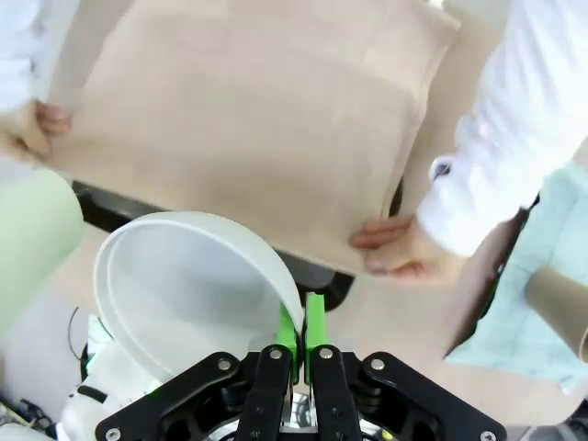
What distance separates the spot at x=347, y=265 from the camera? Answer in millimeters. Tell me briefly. Seen from the camera, the spot at x=347, y=265 lies at a depth of 360 millimeters.
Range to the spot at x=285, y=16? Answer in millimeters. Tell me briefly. The depth of the spot at x=285, y=16 is 349 millimeters.
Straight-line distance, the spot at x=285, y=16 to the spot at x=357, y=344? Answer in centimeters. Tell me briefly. The estimated distance from the spot at x=357, y=344 to the spot at x=285, y=16 is 44.6 centimeters.
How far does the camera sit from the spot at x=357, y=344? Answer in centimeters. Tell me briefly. Measured from the camera, the spot at x=357, y=344 is 45.0 centimeters away.
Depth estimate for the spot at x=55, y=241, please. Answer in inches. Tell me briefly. The spot at x=55, y=241 appears at a camera distance of 5.9 inches.
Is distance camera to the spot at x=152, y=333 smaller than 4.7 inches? No
